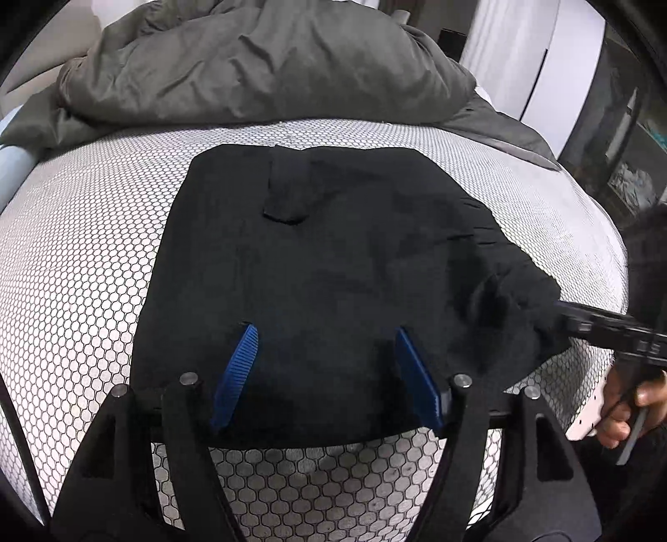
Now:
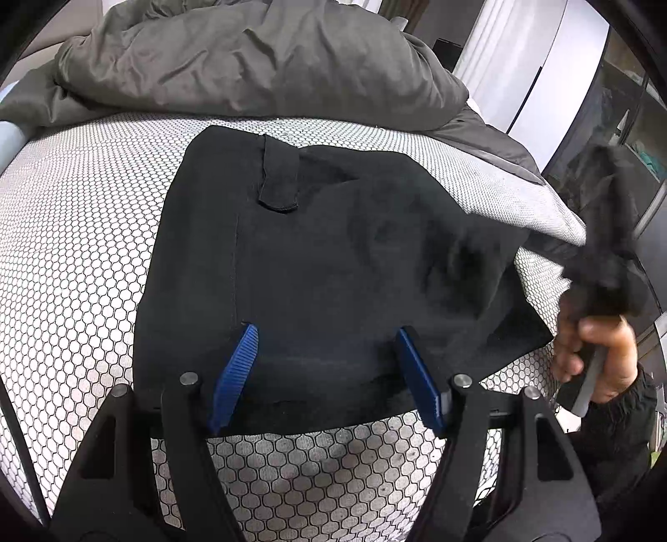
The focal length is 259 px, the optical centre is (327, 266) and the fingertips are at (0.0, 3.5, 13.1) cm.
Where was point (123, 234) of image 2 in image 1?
[126, 249]
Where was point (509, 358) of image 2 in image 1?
[530, 366]
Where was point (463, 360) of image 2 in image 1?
[477, 366]
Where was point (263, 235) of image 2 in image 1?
[268, 247]
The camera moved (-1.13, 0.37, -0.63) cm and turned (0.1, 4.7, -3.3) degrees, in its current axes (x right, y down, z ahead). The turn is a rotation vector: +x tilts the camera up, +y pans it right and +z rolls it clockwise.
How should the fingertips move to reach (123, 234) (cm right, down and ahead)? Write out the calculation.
Match in image 1: (126, 249)
Lens distortion: too large to triangulate
Depth ≈ 17.4 cm
Right of the camera ≈ -18.0 cm
Down from the camera ≈ -2.9 cm
Offset = (right, down, depth) - fingertips = (-18.0, -2.9, 17.4) - (0.0, 3.5, 13.1) = (-18.0, -6.4, 4.3) cm
Would the fingertips close on that exact spot? no
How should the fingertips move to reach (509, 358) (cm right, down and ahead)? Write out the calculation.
Match in image 1: (530, 366)
Lens distortion: too large to triangulate
Depth ≈ 15.8 cm
Right of the camera ≈ 14.4 cm
Down from the camera ≈ 7.3 cm
Offset = (right, down, depth) - fingertips = (14.4, 7.3, 15.8) - (0.0, 3.5, 13.1) = (14.4, 3.8, 2.7) cm
Would the fingertips close on that exact spot? no
